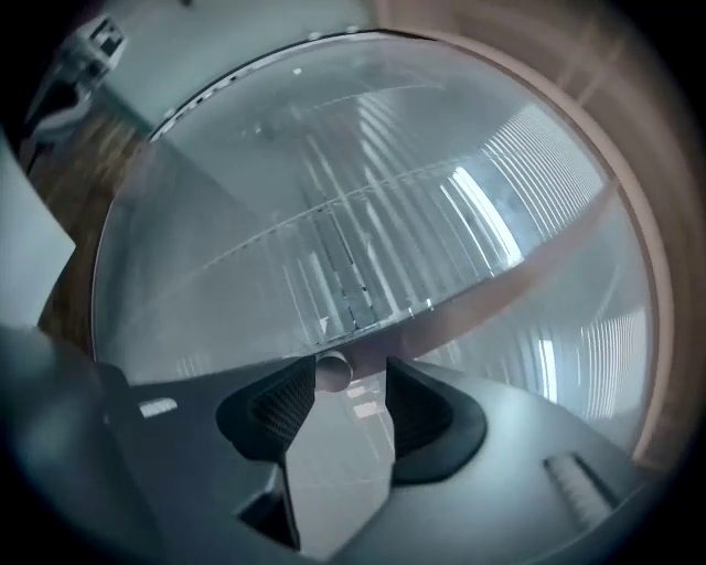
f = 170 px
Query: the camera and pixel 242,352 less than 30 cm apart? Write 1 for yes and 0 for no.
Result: 1
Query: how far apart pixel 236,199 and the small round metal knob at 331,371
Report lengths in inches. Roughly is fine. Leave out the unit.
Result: 11
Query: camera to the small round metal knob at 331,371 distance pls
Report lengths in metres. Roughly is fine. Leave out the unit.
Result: 0.12
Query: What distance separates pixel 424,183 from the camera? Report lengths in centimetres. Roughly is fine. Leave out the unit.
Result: 19
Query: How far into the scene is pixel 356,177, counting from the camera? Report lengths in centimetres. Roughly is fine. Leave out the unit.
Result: 20
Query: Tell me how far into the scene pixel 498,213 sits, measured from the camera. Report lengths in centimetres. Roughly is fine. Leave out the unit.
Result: 17
